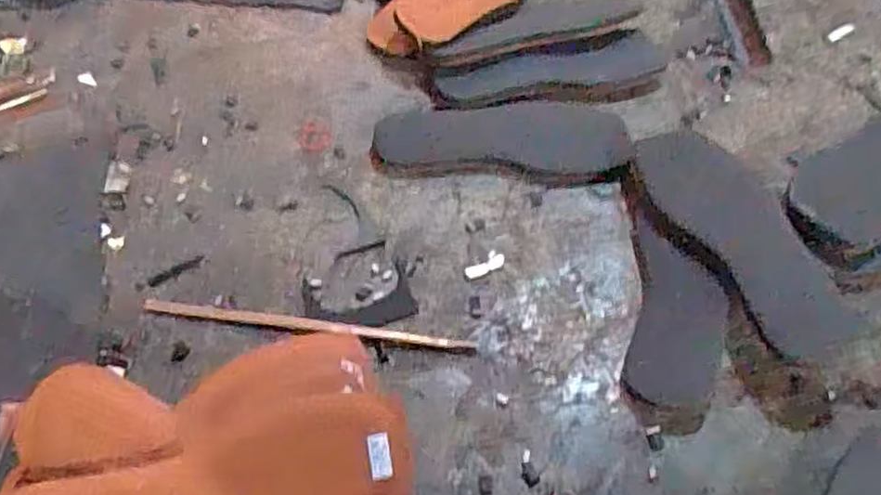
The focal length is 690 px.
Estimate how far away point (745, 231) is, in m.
0.577
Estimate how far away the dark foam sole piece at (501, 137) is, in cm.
63.9
